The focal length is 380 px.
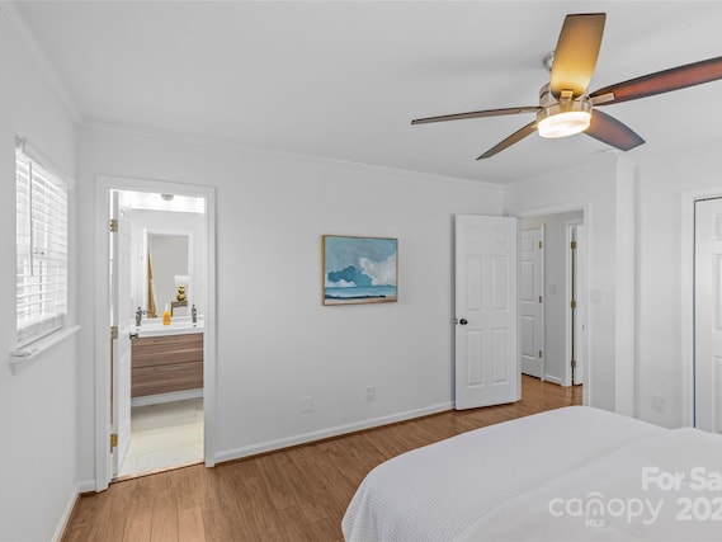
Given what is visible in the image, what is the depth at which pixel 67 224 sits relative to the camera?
7.48 feet

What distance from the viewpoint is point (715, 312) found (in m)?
2.87

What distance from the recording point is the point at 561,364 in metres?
4.79

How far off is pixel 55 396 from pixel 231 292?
3.91 ft

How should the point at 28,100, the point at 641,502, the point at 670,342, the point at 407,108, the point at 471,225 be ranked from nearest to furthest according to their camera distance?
the point at 641,502
the point at 28,100
the point at 407,108
the point at 670,342
the point at 471,225

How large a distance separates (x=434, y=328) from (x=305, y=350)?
4.53 ft

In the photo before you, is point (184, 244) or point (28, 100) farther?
point (184, 244)

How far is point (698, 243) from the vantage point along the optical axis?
294 centimetres

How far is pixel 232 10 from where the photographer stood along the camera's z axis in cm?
145

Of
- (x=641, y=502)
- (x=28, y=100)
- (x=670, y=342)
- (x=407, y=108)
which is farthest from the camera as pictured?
(x=670, y=342)

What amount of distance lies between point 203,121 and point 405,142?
1405 millimetres

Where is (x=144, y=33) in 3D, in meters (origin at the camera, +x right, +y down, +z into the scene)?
(-0.89, -0.98, 1.59)

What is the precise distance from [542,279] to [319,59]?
431 centimetres

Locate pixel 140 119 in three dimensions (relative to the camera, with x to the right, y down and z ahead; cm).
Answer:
(-141, -97, 248)

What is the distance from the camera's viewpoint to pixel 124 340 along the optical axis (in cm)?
303

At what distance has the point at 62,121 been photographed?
2.16 meters

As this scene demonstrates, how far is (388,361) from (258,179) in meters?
1.99

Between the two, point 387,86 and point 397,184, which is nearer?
point 387,86

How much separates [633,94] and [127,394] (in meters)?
3.75

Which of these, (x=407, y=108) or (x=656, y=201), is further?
(x=656, y=201)

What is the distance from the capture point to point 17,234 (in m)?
1.55

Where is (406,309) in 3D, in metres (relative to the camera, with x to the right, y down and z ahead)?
(0.45, 0.37, 3.72)

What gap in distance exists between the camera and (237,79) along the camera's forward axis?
1.96 metres
